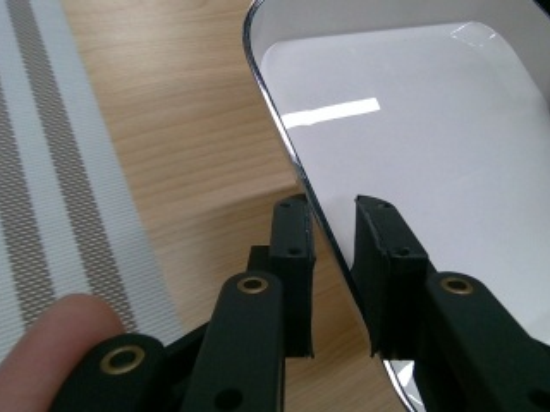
From the viewpoint of this photo, point (248, 191) is 18.9 centimeters away.
Point (366, 296) lies at roughly 8.6 centimeters from the camera.
The extra depth of point (33, 43) over point (332, 335) is 4.1 centimeters.
Seen from the camera, point (547, 55) lies at a depth of 16.9 centimeters.
The depth of point (526, 52) is 17.5 centimeters.
distance from point (140, 254) to point (547, 55) is roughly 20.8 centimeters
The depth at point (140, 254) is 16.0 centimeters.
